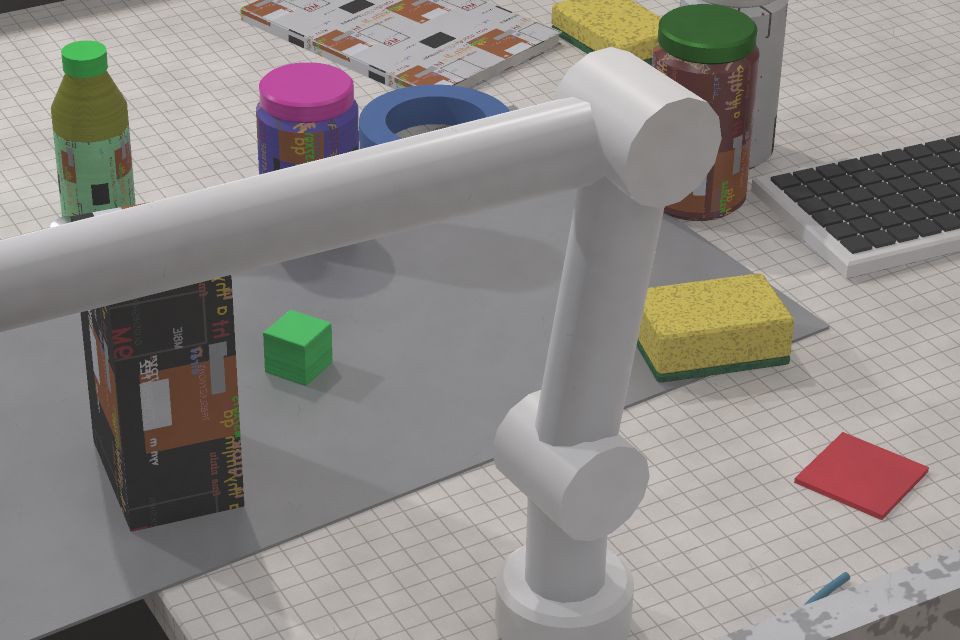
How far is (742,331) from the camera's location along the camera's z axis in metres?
1.397

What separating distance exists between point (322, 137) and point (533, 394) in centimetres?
38.5

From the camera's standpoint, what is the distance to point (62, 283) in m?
1.056

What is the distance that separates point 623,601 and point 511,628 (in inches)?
2.43

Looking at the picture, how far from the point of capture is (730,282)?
1.438 metres

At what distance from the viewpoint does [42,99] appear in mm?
1720

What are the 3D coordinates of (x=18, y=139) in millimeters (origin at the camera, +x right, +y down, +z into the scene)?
(-349, -136, 1665)

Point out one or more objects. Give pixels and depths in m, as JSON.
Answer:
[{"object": "sponge", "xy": [714, 328], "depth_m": 1.392}]

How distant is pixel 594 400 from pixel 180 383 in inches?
10.03

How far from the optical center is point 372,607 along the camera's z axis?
1222 mm

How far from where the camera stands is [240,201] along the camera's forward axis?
1052 millimetres

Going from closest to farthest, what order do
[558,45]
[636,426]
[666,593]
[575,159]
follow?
[575,159], [666,593], [636,426], [558,45]

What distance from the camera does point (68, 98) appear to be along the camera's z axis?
1.479 m

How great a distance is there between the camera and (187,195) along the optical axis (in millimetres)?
1063

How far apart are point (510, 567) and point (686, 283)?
310 millimetres

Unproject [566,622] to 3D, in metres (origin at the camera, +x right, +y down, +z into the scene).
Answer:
(0.046, 0.160, 1.164)

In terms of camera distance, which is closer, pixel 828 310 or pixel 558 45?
pixel 828 310

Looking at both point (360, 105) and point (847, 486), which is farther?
point (360, 105)
